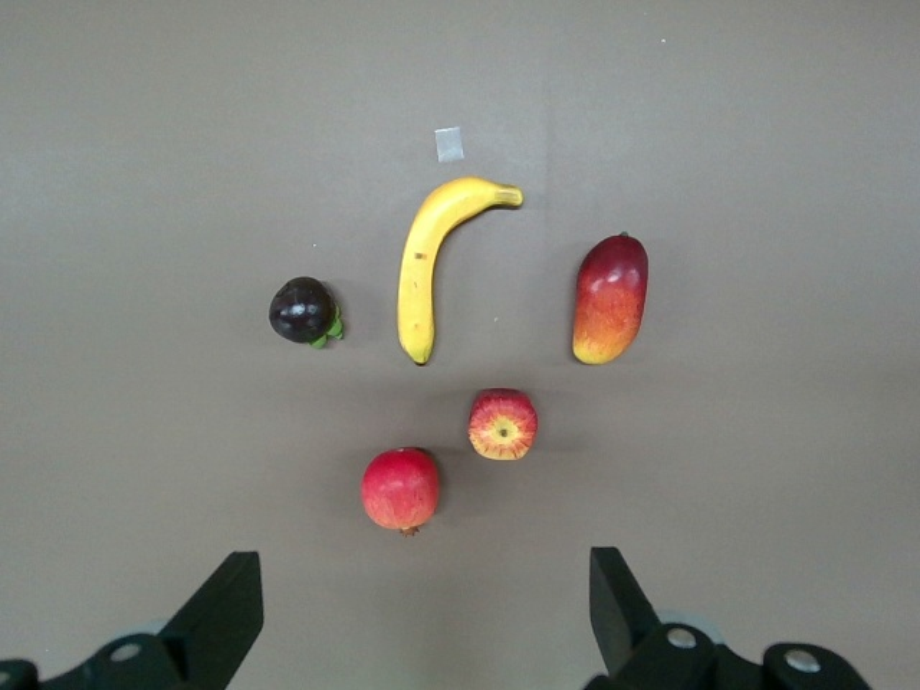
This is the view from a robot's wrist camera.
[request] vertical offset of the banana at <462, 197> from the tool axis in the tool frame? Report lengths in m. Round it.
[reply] up 0.17
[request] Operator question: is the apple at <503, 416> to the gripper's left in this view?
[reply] no
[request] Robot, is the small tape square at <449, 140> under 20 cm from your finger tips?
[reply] no
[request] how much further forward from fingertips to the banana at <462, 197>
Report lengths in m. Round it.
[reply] 0.36
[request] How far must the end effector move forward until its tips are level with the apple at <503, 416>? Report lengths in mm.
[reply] 348
